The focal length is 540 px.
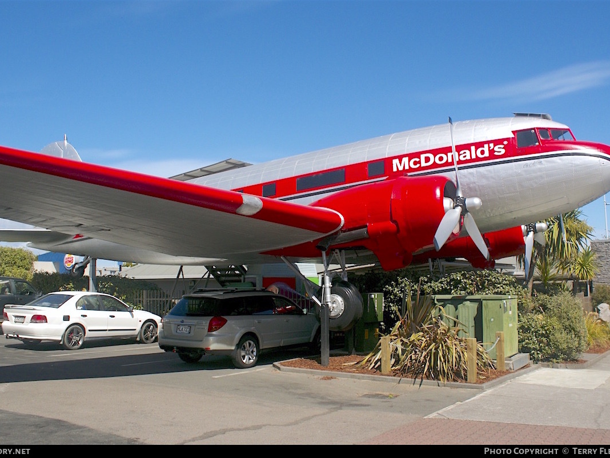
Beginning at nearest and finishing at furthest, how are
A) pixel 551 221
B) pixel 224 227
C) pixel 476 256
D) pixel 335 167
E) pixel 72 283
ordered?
pixel 224 227, pixel 335 167, pixel 476 256, pixel 551 221, pixel 72 283

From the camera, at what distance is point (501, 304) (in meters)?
11.6

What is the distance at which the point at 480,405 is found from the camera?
8200mm

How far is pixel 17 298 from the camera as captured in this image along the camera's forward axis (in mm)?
19750

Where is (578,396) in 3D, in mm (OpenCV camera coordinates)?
(4577, 2797, 9066)

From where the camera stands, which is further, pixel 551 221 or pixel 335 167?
pixel 551 221

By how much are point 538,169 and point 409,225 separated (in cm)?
320

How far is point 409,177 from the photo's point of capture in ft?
39.2

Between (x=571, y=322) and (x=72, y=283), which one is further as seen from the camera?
(x=72, y=283)

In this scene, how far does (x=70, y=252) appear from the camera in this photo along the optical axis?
19.7 m

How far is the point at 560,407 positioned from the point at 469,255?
27.1ft

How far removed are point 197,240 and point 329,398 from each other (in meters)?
5.35

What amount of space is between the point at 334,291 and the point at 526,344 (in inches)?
194

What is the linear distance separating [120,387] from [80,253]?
11.4 meters

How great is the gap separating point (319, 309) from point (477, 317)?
3.52 m

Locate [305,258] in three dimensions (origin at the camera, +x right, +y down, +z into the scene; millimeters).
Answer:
(22, 802, 14594)

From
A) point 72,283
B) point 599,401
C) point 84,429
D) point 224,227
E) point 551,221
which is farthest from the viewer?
point 72,283

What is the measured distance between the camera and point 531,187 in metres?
11.8

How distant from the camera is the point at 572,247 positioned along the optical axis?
69.4 ft

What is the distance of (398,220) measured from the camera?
438 inches

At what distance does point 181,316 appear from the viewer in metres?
11.9

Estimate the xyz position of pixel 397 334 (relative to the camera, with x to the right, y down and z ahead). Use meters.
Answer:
(1.94, 2.22, 11.37)

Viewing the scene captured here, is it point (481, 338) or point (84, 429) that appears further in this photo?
point (481, 338)
